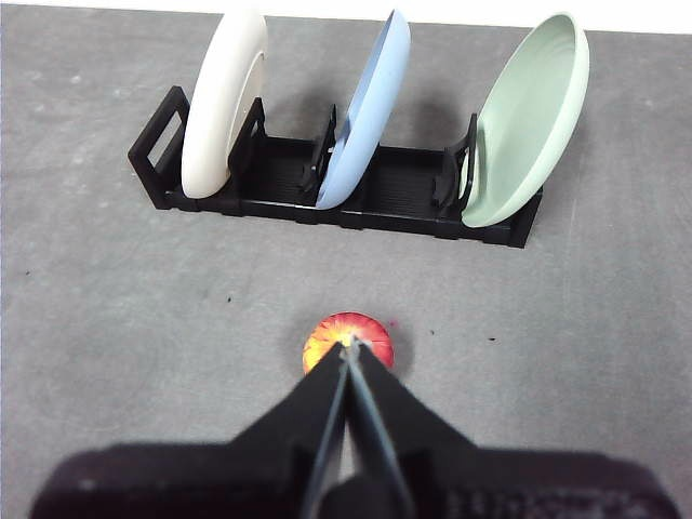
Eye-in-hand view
Give me the range from the camera to the spot at (251, 49). Tell me briefly.
I'd say 0.425m.
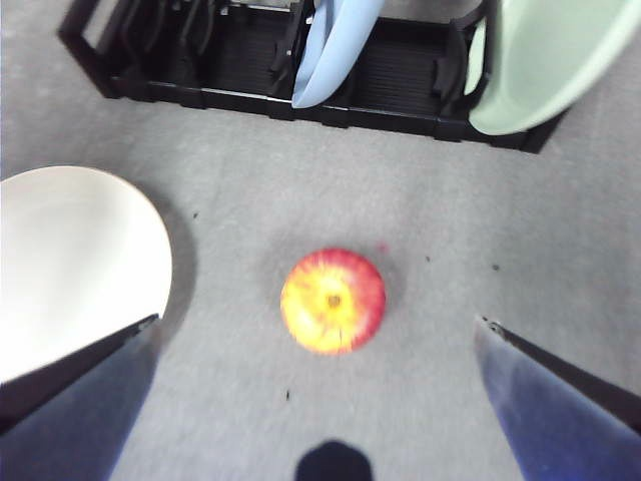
Give me the range from the camera to the spot at (406, 149). Tell me briefly.
I'd say 0.397m.
